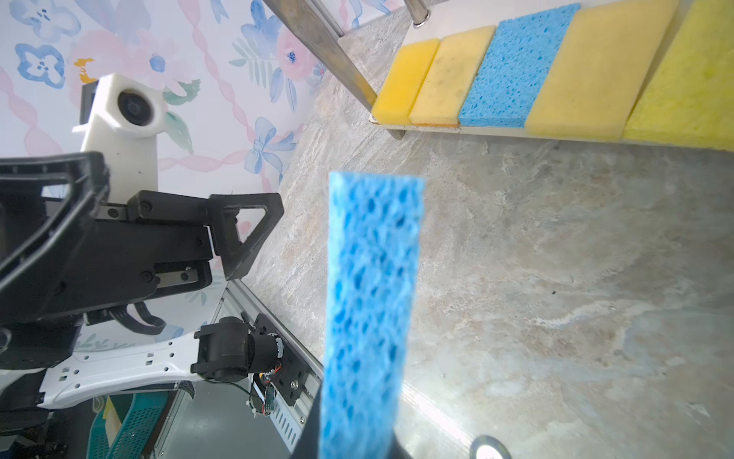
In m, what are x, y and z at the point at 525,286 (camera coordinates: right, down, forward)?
(0.196, 0.059, 0.282)

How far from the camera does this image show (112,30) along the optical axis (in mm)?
476

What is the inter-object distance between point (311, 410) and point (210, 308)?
0.778m

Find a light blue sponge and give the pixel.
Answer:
(373, 278)

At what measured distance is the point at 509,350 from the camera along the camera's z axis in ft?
0.902

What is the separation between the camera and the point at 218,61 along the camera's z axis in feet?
1.979

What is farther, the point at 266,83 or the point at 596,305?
the point at 266,83

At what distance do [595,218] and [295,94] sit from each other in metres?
0.727

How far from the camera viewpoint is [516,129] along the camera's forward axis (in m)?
0.276

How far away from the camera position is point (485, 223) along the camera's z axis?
330 mm

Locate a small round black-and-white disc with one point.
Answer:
(488, 448)

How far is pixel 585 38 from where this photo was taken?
9.37 inches

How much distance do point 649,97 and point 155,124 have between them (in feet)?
1.227

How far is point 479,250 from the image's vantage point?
325 millimetres

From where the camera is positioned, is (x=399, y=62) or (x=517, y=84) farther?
(x=399, y=62)

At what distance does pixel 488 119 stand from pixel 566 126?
0.243 feet

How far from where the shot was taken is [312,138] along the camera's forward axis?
677mm

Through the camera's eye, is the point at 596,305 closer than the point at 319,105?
Yes

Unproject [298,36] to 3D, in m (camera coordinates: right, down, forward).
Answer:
(-0.060, -0.222, 0.316)
